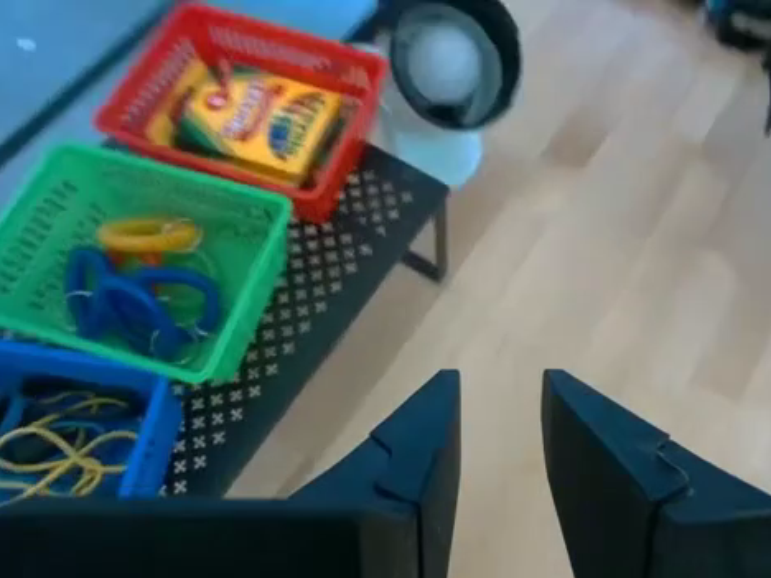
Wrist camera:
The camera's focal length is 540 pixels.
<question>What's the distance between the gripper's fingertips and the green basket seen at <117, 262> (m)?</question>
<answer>0.310 metres</answer>
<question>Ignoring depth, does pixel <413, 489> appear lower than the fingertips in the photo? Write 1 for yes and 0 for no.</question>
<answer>1</answer>
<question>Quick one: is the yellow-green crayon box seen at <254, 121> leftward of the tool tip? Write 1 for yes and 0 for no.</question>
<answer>1</answer>
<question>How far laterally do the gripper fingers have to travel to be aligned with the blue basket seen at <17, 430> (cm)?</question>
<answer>25.5 centimetres to the left</answer>
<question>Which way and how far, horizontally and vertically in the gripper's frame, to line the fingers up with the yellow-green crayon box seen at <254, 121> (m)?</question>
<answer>0.141 metres to the left / 0.048 metres up</answer>
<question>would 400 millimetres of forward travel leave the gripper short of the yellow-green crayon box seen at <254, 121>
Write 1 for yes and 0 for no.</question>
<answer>0</answer>
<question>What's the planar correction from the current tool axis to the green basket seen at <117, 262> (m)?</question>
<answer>0.216 metres to the left / 0.034 metres down</answer>
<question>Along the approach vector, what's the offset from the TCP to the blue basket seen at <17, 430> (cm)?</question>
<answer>15.7 centimetres</answer>
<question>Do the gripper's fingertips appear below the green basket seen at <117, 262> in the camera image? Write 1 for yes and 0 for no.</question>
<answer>1</answer>
